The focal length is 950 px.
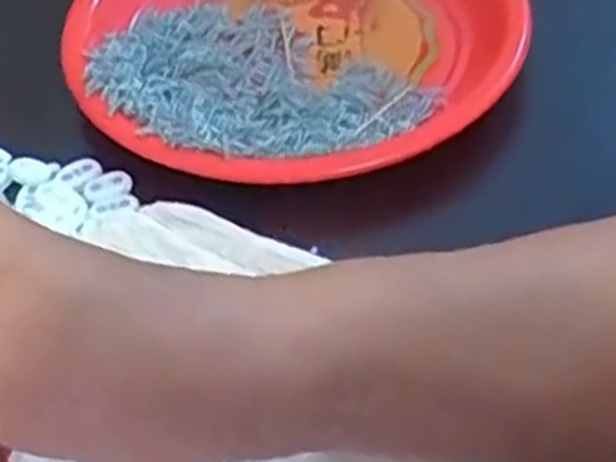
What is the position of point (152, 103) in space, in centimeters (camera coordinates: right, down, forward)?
(-7.3, -6.0, 44.1)

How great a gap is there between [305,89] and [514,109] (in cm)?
19.8

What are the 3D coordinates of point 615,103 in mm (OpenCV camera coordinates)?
(194, -81, 599)

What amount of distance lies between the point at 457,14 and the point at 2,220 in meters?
0.318

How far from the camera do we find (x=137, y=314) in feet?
0.769

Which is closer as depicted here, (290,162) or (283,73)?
(290,162)

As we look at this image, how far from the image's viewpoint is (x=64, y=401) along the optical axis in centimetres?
22.5

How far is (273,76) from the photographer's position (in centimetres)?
46.8

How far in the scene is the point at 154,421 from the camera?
0.765 feet

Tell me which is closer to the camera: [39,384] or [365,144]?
[39,384]

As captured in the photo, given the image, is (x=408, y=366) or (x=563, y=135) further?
(x=563, y=135)

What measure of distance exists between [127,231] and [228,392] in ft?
0.579

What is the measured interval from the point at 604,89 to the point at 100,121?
12.77 inches

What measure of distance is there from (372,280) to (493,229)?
414 millimetres

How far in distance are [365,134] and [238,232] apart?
7.9 centimetres

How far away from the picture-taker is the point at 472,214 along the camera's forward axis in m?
0.666

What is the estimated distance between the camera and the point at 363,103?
1.487ft

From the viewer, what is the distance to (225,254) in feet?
1.293

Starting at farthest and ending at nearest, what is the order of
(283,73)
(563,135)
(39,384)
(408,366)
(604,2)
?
(563,135), (604,2), (283,73), (408,366), (39,384)

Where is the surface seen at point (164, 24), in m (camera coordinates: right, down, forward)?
(-0.078, -0.112, 0.506)

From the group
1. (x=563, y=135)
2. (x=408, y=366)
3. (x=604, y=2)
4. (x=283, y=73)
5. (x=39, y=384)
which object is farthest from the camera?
(x=563, y=135)

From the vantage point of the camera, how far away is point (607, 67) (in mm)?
577

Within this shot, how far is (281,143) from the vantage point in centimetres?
42.9
